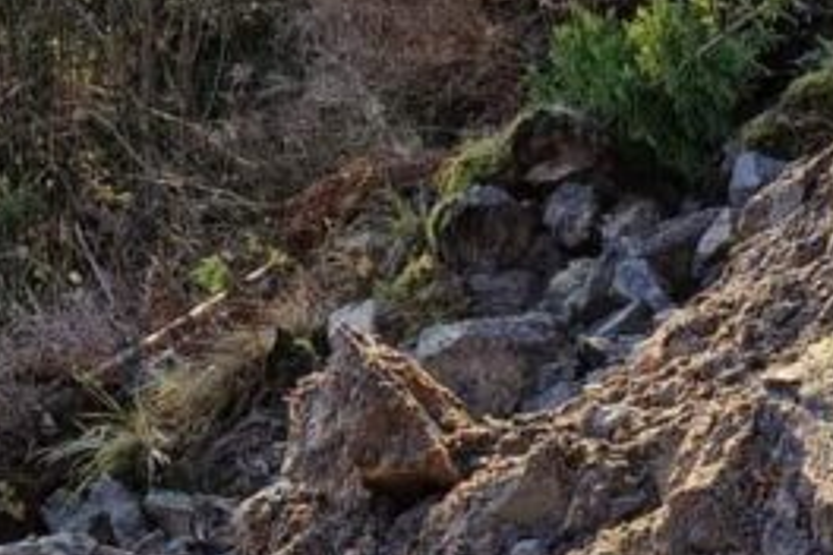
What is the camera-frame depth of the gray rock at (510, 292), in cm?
659.8
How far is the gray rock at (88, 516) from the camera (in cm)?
662.5
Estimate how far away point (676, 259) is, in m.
6.070
